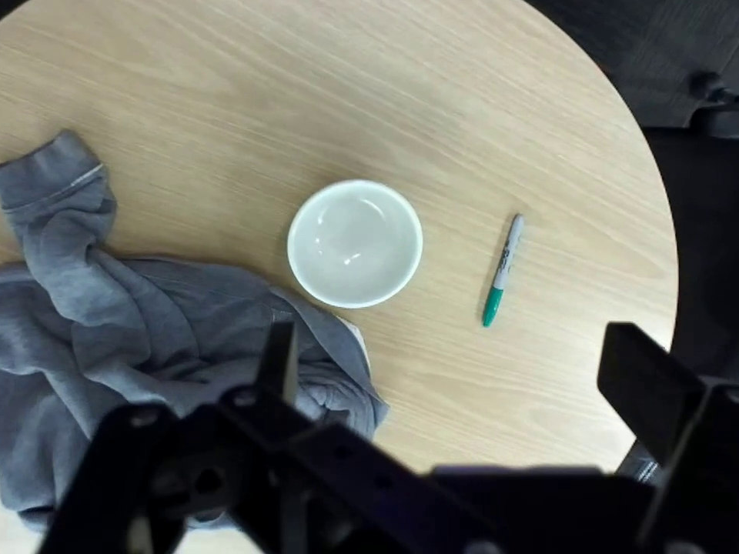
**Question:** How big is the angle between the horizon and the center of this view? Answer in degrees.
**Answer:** About 65°.

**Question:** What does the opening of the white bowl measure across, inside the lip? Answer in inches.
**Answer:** About 4.6 in.

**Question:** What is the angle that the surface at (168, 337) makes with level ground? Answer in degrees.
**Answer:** About 26°.

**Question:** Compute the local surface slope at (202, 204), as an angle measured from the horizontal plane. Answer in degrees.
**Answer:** About 0°.

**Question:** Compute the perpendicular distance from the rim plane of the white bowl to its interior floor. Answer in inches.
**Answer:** About 2.0 in.

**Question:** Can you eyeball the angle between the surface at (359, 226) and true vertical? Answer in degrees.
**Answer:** About 87°.

